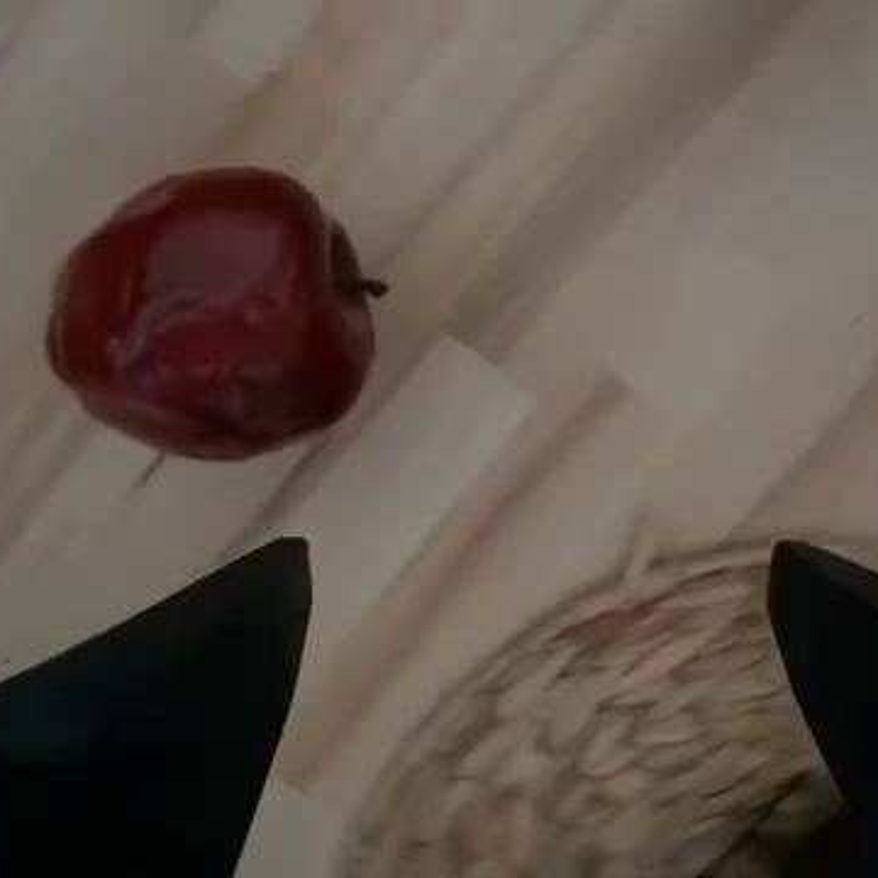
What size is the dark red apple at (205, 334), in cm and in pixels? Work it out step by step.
Physical span ≈ 8.0 cm
Edges: (107, 423), (332, 221)
Span in the image = sqrt((332 - 107)^2 + (423 - 221)^2) = 302 px
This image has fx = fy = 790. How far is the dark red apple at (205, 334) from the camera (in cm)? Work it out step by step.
Depth = focal length * physical span / span in the image = 790 * 8.0 / 302 = 20.9 cm
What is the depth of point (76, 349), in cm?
20.2
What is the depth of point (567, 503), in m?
0.296
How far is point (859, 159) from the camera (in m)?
0.279
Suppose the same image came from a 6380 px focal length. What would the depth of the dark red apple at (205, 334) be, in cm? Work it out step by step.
Depth = focal length * physical span / span in the image = 6380 * 8.0 / 302 = 169.0 cm
